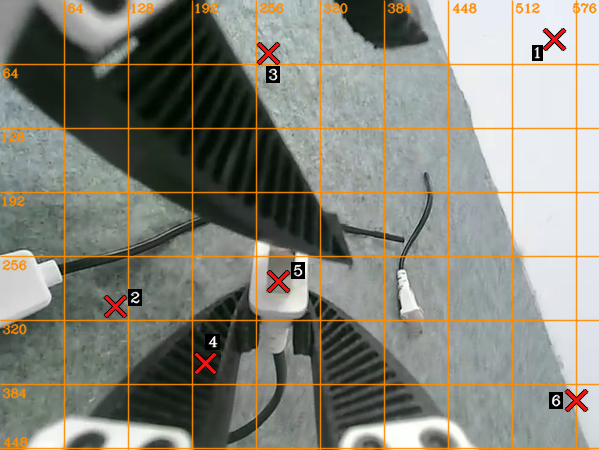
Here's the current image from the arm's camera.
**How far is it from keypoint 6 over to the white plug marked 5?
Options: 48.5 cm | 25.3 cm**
48.5 cm

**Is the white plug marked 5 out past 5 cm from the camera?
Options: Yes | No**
Yes

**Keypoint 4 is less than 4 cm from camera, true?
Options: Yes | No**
No

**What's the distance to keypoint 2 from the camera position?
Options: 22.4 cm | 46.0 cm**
22.4 cm

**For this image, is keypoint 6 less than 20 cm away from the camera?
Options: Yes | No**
No

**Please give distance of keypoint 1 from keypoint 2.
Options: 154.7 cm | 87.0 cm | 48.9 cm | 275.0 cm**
48.9 cm

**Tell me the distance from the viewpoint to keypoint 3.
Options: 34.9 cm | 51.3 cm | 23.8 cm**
34.9 cm

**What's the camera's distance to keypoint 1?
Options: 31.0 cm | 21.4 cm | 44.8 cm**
44.8 cm

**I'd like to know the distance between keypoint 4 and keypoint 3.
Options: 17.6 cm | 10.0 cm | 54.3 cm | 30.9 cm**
30.9 cm

